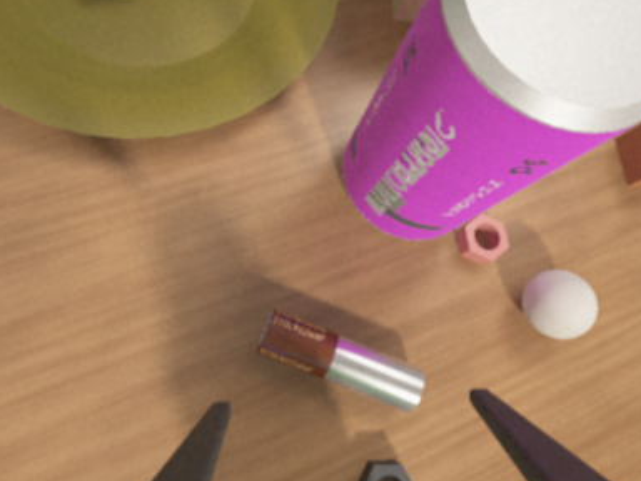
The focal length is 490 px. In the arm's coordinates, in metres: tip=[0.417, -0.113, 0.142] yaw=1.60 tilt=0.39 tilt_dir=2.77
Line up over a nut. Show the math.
Nut: at (374, 473)
Spot straight below the gripper: (309, 387)
Offset right in the image ≈ 0.022 m
Offset up in the image ≈ -0.031 m
Image right, in the arm's axes = (cos(yaw), sin(yaw)) = (cos(1.60), sin(1.60)) = (-0.029, 1.000)
Image up, in the arm's axes = (-sin(yaw), cos(yaw)) = (-1.000, -0.029)
Move = offset right * image right + offset up * image up = 0.022 * (-0.029, 1.000) + (-0.031) * (-1.000, -0.029) = (0.030, 0.023) m
New position = tip + move = (0.417, -0.113) + (0.030, 0.023) = (0.447, -0.090) m
Length of the move = sqrt(0.030^2 + 0.023^2) = 0.038 m
Lined up before moving (within 0.02 m)? 0.038 >= 0.02, so no
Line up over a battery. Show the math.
Battery: at (341, 361)
Spot straight below the gripper: (309, 387)
Offset right in the image ≈ 0.010 m
Offset up in the image ≈ 0.010 m
Image right, in the arm's axes = (cos(yaw), sin(yaw)) = (cos(1.60), sin(1.60)) = (-0.029, 1.000)
Image up, in the arm's axes = (-sin(yaw), cos(yaw)) = (-1.000, -0.029)
Move = offset right * image right + offset up * image up = 0.010 * (-0.029, 1.000) + 0.010 * (-1.000, -0.029) = (-0.010, 0.010) m
New position = tip + move = (0.417, -0.113) + (-0.010, 0.010) = (0.407, -0.103) m
Length of the move = sqrt((-0.010)^2 + 0.010^2) = 0.014 m
Lined up before moving (within 0.02 m)? 0.014 < 0.02, so yes
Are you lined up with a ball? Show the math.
Ball: at (560, 304)
Spot straight below the gripper: (309, 387)
Offset right in the image ≈ 0.101 m
Offset up in the image ≈ 0.027 m
Image right, in the arm's axes = (cos(yaw), sin(yaw)) = (cos(1.60), sin(1.60)) = (-0.029, 1.000)
Image up, in the arm's axes = (-sin(yaw), cos(yaw)) = (-1.000, -0.029)
Move = offset right * image right + offset up * image up = 0.101 * (-0.029, 1.000) + 0.027 * (-1.000, -0.029) = (-0.030, 0.100) m
New position = tip + move = (0.417, -0.113) + (-0.030, 0.100) = (0.387, -0.013) m
Length of the move = sqrt((-0.030)^2 + 0.100^2) = 0.104 m
Lined up (within 0.02 m)? 0.104 >= 0.02, so no
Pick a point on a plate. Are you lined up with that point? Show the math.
Plate: at (136, 49)
Spot straight below the gripper: (309, 387)
Offset right in the image ≈ -0.078 m
Offset up in the image ≈ 0.152 m
Image right, in the arm's axes = (cos(yaw), sin(yaw)) = (cos(1.60), sin(1.60)) = (-0.029, 1.000)
Image up, in the arm's axes = (-sin(yaw), cos(yaw)) = (-1.000, -0.029)
Move = offset right * image right + offset up * image up = -0.078 * (-0.029, 1.000) + 0.152 * (-1.000, -0.029) = (-0.150, -0.082) m
New position = tip + move = (0.417, -0.113) + (-0.150, -0.082) = (0.267, -0.195) m
Length of the move = sqrt((-0.150)^2 + (-0.082)^2) = 0.171 m
Lined up (within 0.02 m)? 0.171 >= 0.02, so no
